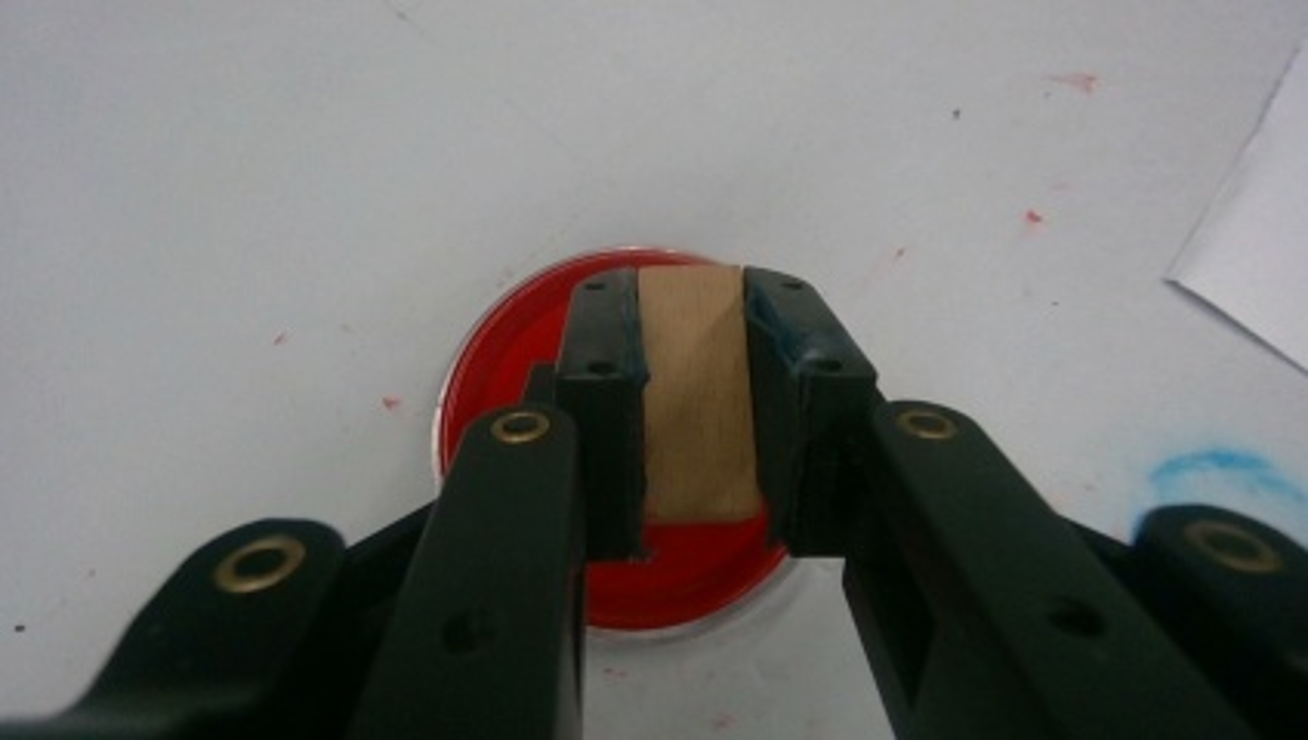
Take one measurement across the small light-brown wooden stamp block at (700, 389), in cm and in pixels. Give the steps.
Physical size ≈ 3.9 cm
Endpoints: (697, 265), (705, 524)
Size in pixels = sqrt((705 - 697)^2 + (524 - 265)^2) = 259 px
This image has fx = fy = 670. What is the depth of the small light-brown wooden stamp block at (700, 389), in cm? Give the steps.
Distance = focal length * physical size / size in pixels = 670 * 3.9 / 259 = 10.1 cm
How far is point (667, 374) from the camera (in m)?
0.099
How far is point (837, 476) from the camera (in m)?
0.084
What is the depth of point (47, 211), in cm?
16.9
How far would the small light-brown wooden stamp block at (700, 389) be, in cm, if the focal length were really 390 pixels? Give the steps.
Distance = focal length * physical size / size in pixels = 390 * 3.9 / 259 = 5.9 cm
